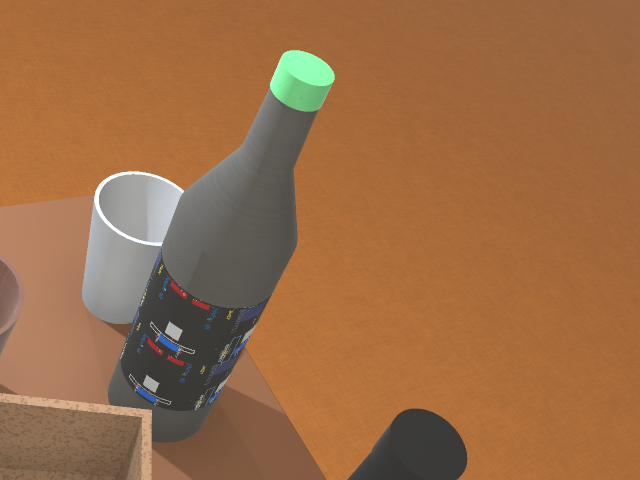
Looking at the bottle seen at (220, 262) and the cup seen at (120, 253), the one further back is the cup.
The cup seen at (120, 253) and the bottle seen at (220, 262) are 142 mm apart.
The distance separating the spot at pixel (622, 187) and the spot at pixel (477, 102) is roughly 486 mm.
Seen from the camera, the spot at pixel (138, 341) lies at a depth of 574 mm.
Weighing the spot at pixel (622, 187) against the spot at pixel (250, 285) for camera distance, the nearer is the spot at pixel (250, 285).
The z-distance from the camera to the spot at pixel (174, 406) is 592 mm.
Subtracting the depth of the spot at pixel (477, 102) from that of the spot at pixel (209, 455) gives -1942 mm.
